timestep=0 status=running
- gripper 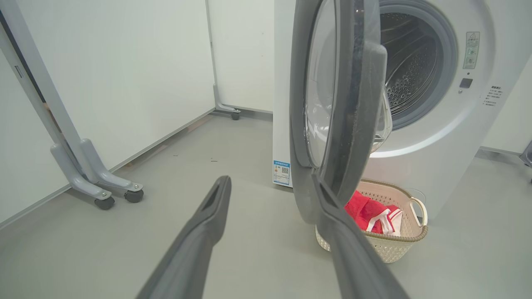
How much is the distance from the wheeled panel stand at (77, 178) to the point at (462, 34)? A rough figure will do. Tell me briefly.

Roughly 120cm in a straight line.

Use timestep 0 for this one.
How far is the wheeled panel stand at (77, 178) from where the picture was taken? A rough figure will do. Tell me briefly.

Roughly 70cm.

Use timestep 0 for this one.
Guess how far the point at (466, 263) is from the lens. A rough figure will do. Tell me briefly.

Looks like 63cm.

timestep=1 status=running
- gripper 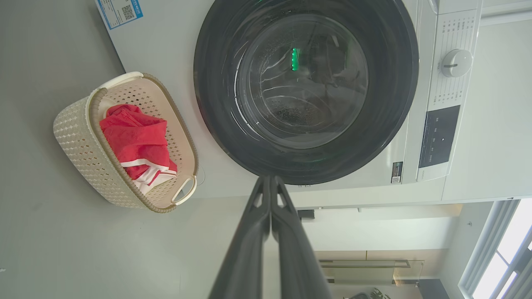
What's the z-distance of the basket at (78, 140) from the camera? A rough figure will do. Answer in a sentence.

Its depth is about 35cm.

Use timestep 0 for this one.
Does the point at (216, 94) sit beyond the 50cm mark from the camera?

Yes.

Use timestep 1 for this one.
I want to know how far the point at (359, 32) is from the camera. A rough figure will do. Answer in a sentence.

Its depth is about 41cm.

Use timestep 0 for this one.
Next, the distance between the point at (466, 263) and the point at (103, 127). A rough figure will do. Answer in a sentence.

I get 137cm.

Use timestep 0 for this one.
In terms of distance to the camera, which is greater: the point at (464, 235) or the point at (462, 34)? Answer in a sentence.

The point at (464, 235), it's more distant.

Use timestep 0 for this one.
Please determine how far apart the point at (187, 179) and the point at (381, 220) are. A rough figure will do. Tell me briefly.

approx 67cm

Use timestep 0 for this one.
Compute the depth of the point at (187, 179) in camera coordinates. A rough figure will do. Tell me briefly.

78cm from the camera.

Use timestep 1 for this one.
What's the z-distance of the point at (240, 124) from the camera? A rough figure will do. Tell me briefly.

52cm or so.

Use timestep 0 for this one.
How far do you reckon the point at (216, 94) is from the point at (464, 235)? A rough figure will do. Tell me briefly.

approx 141cm

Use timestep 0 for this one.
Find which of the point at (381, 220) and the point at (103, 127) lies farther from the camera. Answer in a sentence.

It would be the point at (103, 127).

